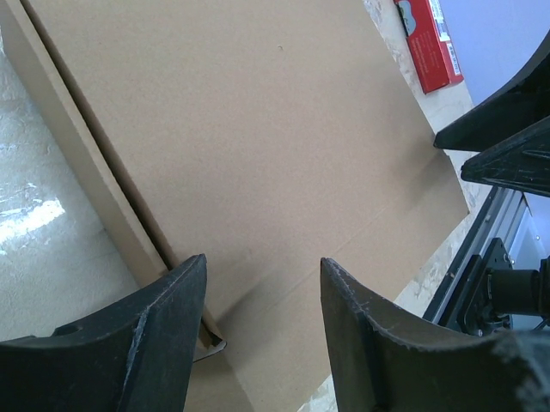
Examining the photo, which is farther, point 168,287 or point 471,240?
point 471,240

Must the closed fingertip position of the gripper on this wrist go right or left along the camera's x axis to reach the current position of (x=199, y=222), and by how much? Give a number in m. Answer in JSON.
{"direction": "left", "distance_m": 0.029}

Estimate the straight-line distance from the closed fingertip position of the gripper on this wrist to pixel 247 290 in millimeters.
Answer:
22

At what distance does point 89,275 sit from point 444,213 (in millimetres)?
267

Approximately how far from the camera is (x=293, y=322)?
7.01 inches

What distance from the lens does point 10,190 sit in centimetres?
17.3

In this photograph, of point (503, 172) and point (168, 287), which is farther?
point (503, 172)

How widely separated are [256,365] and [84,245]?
0.387 feet

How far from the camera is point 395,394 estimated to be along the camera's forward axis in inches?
2.33

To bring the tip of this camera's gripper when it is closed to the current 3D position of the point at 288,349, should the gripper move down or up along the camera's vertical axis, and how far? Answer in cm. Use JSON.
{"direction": "down", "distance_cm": 4.9}

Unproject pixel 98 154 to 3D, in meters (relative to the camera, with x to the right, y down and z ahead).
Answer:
(-0.079, -0.024, 0.143)

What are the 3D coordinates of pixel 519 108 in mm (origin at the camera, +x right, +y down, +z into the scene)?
(189, -79, 262)

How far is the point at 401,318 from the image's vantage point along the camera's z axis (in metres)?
0.082

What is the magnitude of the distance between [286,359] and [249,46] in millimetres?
172

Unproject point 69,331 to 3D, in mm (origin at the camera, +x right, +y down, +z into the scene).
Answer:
(-45, 26, 71)

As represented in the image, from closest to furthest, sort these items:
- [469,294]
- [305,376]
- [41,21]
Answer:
[41,21], [305,376], [469,294]

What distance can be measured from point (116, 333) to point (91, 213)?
0.149 m

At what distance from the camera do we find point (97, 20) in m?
0.145

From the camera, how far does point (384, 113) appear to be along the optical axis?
0.851 feet

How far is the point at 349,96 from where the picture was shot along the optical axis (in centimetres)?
23.7

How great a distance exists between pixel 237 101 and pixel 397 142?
142 millimetres

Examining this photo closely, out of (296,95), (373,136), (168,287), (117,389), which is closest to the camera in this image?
(117,389)

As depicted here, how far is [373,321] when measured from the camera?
79mm

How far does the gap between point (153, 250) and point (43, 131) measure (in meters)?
0.105

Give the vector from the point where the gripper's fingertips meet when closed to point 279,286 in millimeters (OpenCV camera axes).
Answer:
(8, 16, 27)

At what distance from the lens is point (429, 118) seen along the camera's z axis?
482mm

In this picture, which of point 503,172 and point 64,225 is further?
point 503,172
